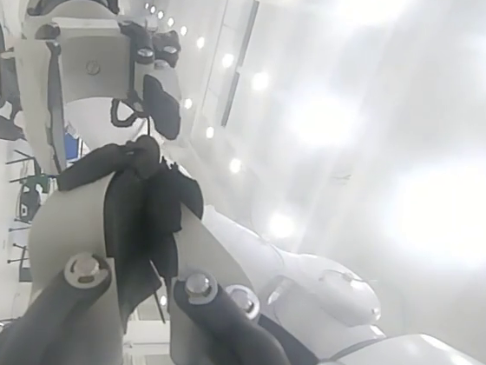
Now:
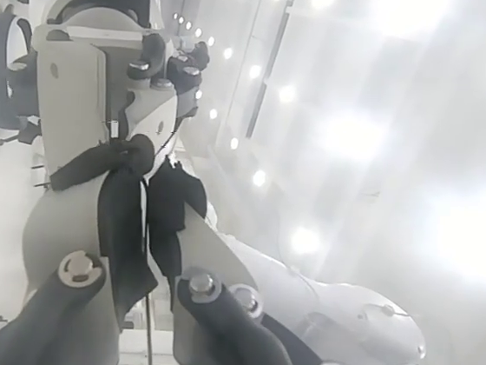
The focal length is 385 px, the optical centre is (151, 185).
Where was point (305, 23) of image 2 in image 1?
[275, 10]
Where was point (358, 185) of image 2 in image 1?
[330, 168]
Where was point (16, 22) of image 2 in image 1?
out of view
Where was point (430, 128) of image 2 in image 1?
[396, 110]
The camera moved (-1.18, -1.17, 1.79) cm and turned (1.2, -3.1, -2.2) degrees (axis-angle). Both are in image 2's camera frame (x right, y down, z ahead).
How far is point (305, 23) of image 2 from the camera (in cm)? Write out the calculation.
Same point in image 1: (275, 10)
Lens distortion: small
Corrected for the turn = (275, 10) rotated by (-1.2, 3.1, 2.2) degrees = (304, 22)
Disparity in x = 304 - 305 = -1 px, too small to triangulate
Depth ≈ 597.6 cm
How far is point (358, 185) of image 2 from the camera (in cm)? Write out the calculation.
Same point in image 1: (330, 168)
Lens distortion: small
Corrected for the turn = (330, 168) rotated by (-1.2, 3.1, 2.2) degrees = (356, 183)
Disparity in x = 356 - 358 = -2 px, too small to triangulate
Depth ≈ 509.7 cm
